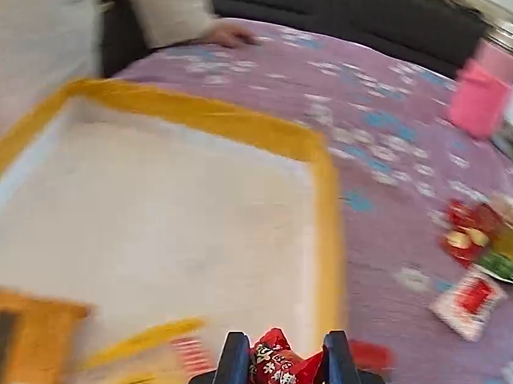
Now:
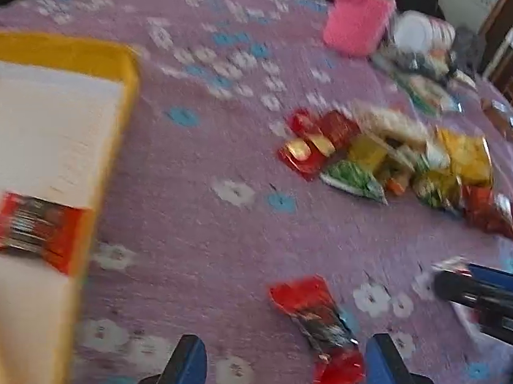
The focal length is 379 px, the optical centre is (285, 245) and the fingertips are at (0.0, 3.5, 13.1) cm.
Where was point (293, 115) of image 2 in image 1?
[449, 206]
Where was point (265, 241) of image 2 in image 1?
[442, 325]
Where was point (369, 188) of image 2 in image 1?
out of view
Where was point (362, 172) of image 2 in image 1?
[509, 263]
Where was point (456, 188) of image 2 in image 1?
out of view
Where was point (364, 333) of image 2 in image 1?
out of view
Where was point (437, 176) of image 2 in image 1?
out of view
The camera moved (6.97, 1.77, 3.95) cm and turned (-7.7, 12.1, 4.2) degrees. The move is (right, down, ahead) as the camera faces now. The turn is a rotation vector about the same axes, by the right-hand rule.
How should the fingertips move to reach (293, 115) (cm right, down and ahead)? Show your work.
Same point in image 1: (449, 206)
Lens distortion: too large to triangulate
Estimated depth ≈ 30.2 cm
Right of the camera ≈ 0.7 cm
Down from the camera ≈ -10.8 cm
Offset = (right, down, depth) − fingertips = (0.7, -10.8, 30.2) − (0.0, 3.5, 13.1) = (0.7, -14.3, 17.1) cm
Between the fingers? no
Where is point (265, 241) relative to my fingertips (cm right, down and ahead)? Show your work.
Same point in image 1: (442, 325)
Lens distortion: too large to triangulate
Estimated depth ≈ 22.7 cm
Right of the camera = (x − centre x) × depth ÷ focal length = (265 − 285) × 22.7 ÷ 379 = -1.2 cm
Down from the camera = (y − centre y) × depth ÷ focal length = (241 − 245) × 22.7 ÷ 379 = -0.2 cm
Offset = (right, down, depth) − fingertips = (-1.2, -0.2, 22.7) − (0.0, 3.5, 13.1) = (-1.2, -3.7, 9.6) cm
Between the fingers? no
